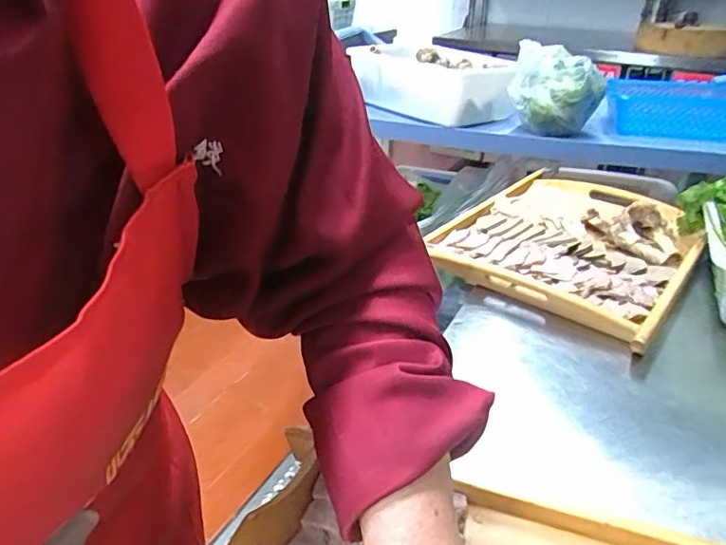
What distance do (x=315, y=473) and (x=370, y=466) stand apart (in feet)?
0.48

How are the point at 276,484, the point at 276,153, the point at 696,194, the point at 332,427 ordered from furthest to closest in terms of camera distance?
the point at 276,484, the point at 696,194, the point at 332,427, the point at 276,153

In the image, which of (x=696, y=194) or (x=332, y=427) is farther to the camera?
(x=696, y=194)

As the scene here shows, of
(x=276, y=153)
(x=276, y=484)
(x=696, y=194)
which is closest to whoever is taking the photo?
(x=276, y=153)

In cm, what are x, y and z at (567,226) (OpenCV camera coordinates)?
(30.3, -6.8, 81.7)

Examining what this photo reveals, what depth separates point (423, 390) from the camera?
26.5cm

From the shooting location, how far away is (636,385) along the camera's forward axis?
1.722 ft

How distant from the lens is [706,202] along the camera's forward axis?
772mm

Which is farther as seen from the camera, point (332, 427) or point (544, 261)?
point (544, 261)

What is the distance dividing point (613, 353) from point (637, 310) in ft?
0.25

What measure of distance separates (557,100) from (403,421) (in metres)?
0.91

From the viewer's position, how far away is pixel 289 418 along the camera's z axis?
1631 millimetres

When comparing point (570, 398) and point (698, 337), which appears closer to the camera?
point (570, 398)

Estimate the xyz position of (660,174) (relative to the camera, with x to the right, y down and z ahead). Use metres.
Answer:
(0.888, -0.293, 1.637)

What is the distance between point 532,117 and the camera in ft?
3.44

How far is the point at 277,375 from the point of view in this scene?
1704 millimetres

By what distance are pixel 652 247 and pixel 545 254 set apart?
149 millimetres

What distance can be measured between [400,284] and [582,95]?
0.86 meters

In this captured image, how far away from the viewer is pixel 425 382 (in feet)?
0.88

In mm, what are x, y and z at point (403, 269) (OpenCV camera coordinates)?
(22, -2, 295)

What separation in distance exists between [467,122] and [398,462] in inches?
38.80

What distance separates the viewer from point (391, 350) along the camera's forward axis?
278 millimetres

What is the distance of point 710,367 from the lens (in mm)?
668
